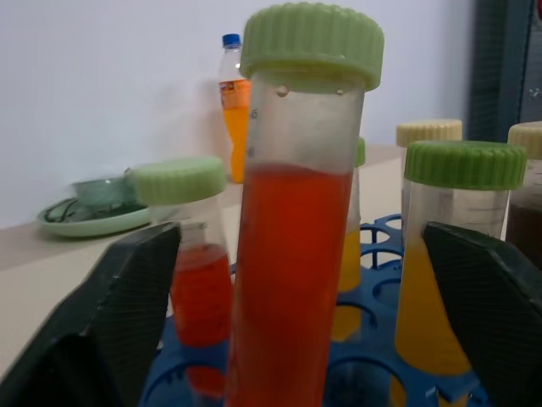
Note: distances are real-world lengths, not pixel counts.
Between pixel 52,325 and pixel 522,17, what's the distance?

128.8 centimetres.

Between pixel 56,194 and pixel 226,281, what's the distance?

49.2 centimetres.

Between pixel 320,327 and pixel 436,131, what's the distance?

13.6 centimetres.

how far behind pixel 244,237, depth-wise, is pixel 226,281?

5.7 centimetres.

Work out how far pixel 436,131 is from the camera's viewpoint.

17.7 centimetres.

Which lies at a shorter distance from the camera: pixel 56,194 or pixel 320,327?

Pixel 320,327.

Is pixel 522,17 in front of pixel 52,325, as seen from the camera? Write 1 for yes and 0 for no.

0

